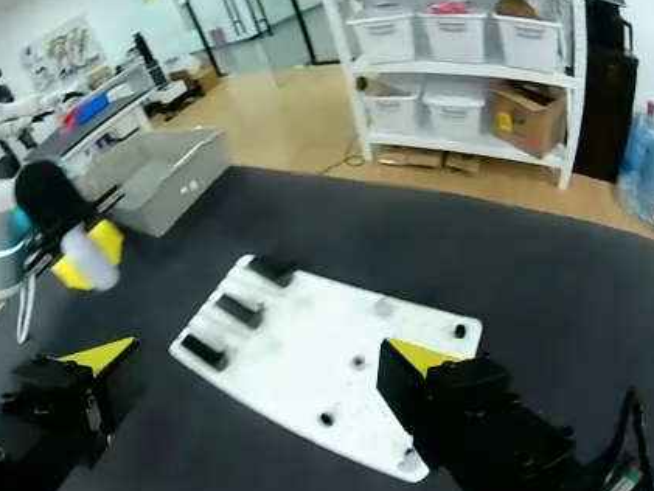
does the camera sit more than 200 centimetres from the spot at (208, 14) Yes.
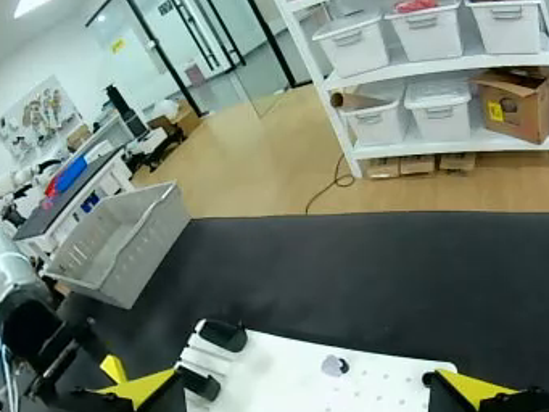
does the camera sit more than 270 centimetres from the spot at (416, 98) No.
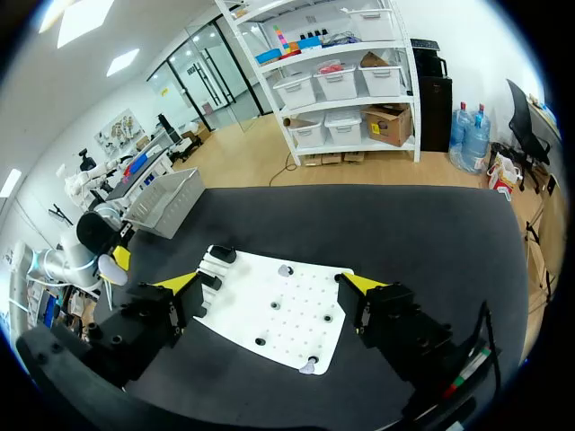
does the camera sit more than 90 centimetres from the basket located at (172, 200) No.
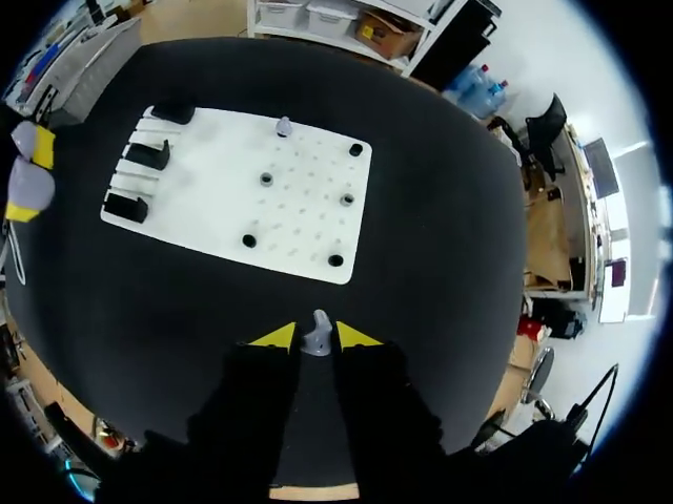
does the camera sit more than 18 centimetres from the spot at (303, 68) Yes.
